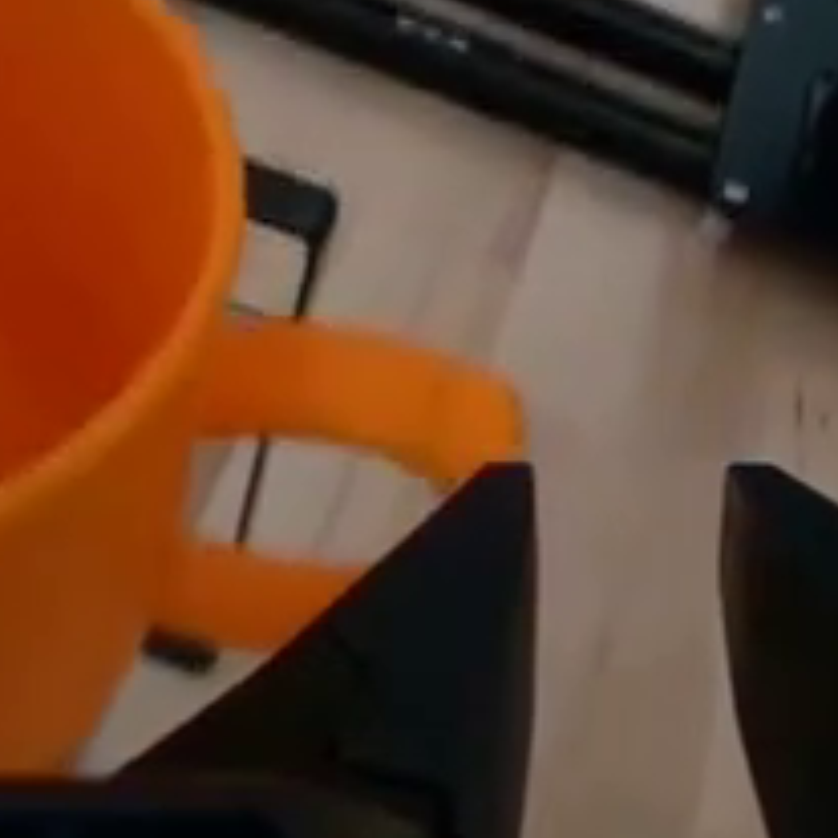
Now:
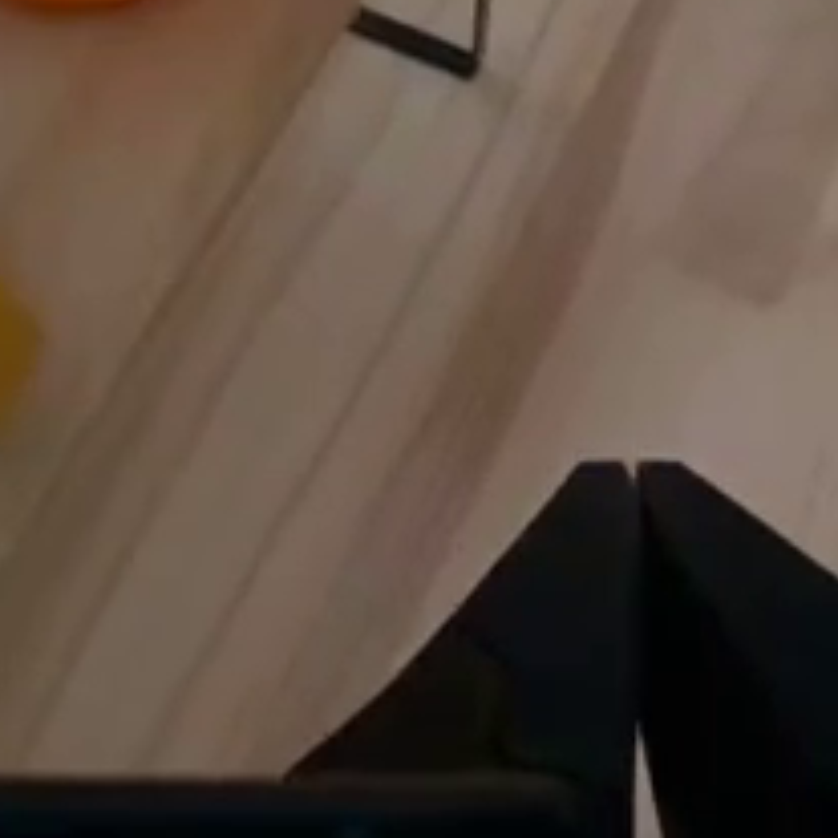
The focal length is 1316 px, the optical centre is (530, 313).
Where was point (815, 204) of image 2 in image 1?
[688, 805]
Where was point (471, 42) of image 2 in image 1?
hidden
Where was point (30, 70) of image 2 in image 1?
out of view
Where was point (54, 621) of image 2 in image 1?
out of view
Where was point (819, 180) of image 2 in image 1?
[688, 767]
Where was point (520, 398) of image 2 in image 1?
out of view
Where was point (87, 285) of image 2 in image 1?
out of view
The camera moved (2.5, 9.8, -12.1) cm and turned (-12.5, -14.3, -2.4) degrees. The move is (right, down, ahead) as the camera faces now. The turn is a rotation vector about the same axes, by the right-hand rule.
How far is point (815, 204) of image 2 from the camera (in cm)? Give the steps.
Match in image 1: (688, 805)
Lens distortion: small
Corrected for the turn = (688, 805) rotated by (12.5, 14.3, 2.4) degrees = (1005, 529)
Disparity in y = 529 - 204 = 325 px
Pixels from centre = 529 - 313 = 216 px
Depth = (focal length * move down - pixels from centre * move ahead) / disparity = (1316 * 9.8 - 216 * (-12.1)) / 325 = (12896.8 - (-2613.6)) / 325 = 15510.4 / 325 = 47.7 cm
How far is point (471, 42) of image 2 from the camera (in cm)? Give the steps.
Match in image 1: hidden, so can't triangulate
Estimated depth: about 48.8 cm
